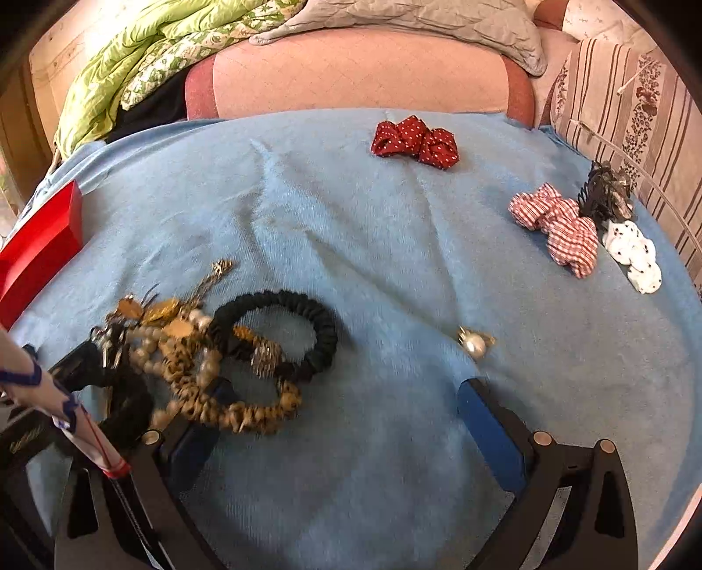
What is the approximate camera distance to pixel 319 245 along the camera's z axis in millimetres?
165

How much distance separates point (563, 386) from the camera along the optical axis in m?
0.10

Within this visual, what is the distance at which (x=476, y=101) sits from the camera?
1.302 ft

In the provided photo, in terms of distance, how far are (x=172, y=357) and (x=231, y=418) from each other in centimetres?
4.2

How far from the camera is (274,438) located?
9.7cm

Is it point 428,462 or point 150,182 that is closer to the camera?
point 428,462

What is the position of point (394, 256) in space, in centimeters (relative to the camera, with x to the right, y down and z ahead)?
(2.9, -2.8, 16.0)

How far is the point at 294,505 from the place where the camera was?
0.262 ft

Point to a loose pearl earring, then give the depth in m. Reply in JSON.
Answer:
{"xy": [473, 343], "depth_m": 0.118}

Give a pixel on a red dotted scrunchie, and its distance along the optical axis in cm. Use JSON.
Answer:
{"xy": [414, 142], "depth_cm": 21.4}

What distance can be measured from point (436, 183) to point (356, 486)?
0.759 ft

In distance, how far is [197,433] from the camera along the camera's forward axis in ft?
0.24

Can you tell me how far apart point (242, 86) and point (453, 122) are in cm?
40.6

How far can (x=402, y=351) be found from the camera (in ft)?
0.40

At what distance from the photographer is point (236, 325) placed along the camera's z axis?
121 mm

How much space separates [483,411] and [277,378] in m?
0.08

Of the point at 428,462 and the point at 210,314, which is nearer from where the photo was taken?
the point at 428,462

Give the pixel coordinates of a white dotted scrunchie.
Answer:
(633,259)

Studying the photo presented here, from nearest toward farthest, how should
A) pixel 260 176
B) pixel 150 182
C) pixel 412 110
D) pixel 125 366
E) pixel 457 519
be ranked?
pixel 457 519 → pixel 125 366 → pixel 260 176 → pixel 150 182 → pixel 412 110

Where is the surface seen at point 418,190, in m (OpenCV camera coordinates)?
(0.061, -0.095, 0.207)

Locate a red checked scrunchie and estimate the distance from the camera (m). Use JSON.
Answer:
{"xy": [559, 228], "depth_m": 0.145}

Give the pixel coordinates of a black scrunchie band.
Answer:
(281, 333)
